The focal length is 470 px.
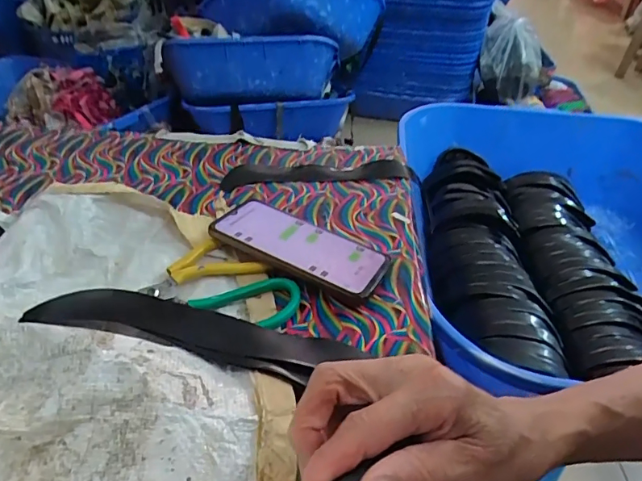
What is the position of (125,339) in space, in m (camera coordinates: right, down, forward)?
(-0.142, 0.072, 0.343)

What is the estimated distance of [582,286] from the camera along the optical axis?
62.9 cm

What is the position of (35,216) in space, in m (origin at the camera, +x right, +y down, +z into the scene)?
(-0.257, -0.021, 0.428)

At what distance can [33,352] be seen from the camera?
0.31 metres

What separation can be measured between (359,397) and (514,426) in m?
0.08

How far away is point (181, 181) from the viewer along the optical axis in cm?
55.3

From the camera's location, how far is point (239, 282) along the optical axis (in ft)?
1.41

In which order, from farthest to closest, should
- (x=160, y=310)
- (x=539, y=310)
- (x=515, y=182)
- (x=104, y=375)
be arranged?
(x=515, y=182), (x=539, y=310), (x=160, y=310), (x=104, y=375)

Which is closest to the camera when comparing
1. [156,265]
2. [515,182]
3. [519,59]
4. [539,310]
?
[156,265]

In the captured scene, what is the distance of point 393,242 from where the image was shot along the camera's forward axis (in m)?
0.48

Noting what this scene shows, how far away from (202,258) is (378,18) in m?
2.08

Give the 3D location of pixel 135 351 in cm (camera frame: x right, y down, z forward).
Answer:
(-13.1, 7.8, 33.3)

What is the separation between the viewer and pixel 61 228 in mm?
419

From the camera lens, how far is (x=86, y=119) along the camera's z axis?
1.72 m

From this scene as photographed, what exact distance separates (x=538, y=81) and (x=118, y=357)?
2613 mm

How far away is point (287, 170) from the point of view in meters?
0.59

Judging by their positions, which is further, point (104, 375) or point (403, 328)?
point (403, 328)

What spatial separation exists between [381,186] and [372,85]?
1831 mm

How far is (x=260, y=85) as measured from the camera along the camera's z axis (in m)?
1.70

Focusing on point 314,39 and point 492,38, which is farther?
point 492,38

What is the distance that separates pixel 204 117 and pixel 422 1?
1302 millimetres

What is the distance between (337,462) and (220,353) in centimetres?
16.5

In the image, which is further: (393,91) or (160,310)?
(393,91)
